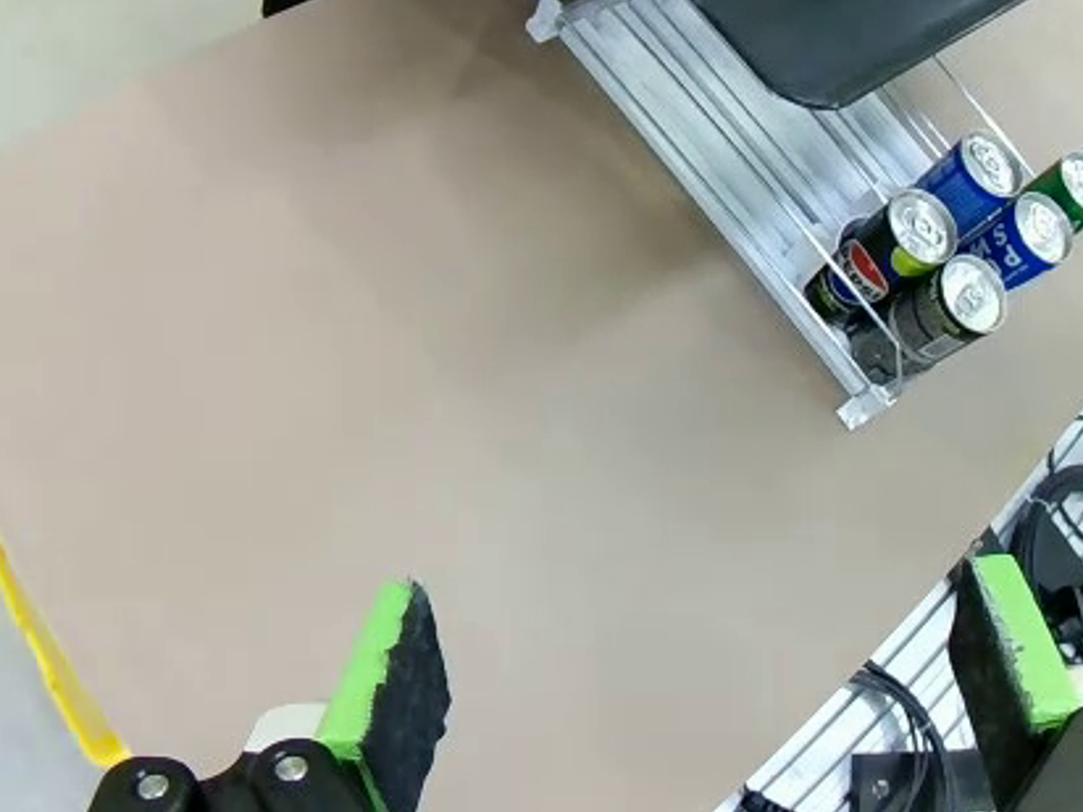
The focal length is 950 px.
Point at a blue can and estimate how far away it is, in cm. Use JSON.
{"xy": [973, 180], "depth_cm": 58.1}
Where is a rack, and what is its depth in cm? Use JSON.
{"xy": [779, 174], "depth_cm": 70.3}
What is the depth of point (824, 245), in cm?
69.3
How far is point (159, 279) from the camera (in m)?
0.53
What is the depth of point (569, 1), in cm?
68.6
